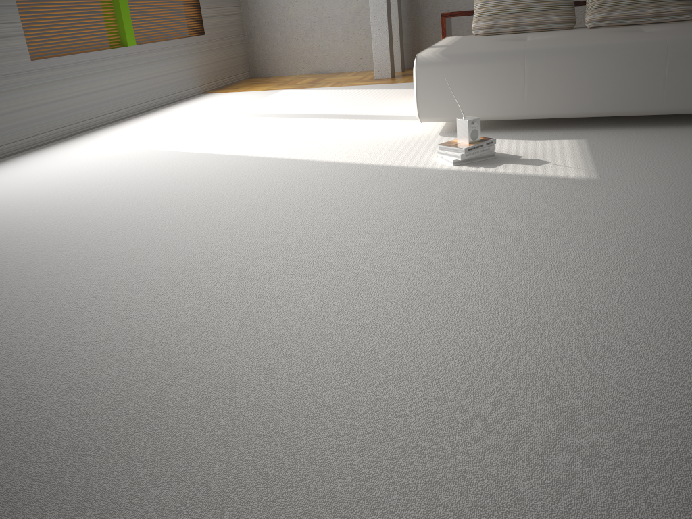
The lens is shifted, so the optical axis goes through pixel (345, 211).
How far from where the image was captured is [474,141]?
3.23 m

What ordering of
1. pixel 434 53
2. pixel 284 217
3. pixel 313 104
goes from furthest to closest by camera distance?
pixel 313 104 → pixel 434 53 → pixel 284 217

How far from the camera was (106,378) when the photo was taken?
61.8 inches

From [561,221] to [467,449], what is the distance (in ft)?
4.34

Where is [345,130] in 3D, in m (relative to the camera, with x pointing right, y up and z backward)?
(0.00, 0.60, -4.36)

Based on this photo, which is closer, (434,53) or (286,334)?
(286,334)

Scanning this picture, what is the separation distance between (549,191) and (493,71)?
1280 millimetres

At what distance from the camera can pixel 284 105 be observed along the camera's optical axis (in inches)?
225

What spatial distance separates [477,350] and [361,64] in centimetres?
681

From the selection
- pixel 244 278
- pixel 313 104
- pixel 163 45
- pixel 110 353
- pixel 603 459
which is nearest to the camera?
pixel 603 459

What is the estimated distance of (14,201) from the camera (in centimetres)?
333

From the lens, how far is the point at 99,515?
113 cm

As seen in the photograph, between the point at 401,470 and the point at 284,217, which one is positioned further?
the point at 284,217

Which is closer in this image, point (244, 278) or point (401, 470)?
point (401, 470)

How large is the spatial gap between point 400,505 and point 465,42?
379 centimetres

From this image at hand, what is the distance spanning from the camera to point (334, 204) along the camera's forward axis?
9.07 ft

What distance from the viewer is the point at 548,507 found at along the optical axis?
1055 millimetres

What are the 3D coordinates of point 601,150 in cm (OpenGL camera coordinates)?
(137, 33, -322)

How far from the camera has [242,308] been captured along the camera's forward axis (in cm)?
187

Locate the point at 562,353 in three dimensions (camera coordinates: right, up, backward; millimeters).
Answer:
(540, -353, -1490)

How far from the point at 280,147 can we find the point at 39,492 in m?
2.98

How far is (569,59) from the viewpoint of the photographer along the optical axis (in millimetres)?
3534

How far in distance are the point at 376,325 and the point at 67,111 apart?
4.40m
